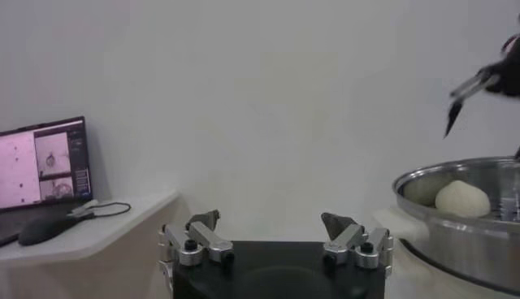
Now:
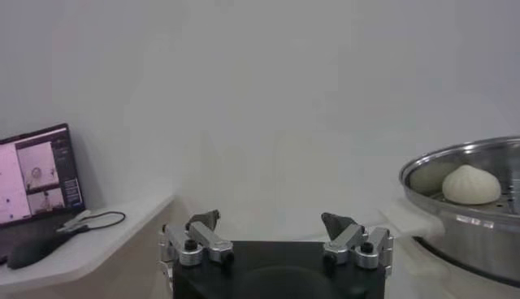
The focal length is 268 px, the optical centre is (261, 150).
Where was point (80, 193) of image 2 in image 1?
[89, 184]
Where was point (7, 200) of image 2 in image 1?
[20, 185]
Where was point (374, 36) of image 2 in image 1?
[380, 54]
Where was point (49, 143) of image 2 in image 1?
[65, 134]
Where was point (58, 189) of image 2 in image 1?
[69, 178]
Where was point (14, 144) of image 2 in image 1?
[32, 132]
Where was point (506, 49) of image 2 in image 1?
hidden
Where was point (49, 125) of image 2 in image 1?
[67, 117]
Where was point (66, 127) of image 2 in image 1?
[82, 120]
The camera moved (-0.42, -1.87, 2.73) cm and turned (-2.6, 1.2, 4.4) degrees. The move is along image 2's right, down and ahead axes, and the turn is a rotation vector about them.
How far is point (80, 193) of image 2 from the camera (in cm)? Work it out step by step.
In image 1: (89, 184)
Lens distortion: small
Corrected for the turn = (89, 184) rotated by (2.6, -1.2, -4.4) degrees = (85, 185)
Shift in y = 185 − 193 = -8 px, too small to triangulate
Depth ≈ 73.1 cm
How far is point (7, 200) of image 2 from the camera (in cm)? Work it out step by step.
In image 1: (20, 185)
Lens distortion: small
Corrected for the turn = (20, 185) rotated by (2.6, -1.2, -4.4) degrees = (14, 192)
Shift in y = 192 − 200 = -8 px, too small to triangulate
Depth ≈ 76.1 cm
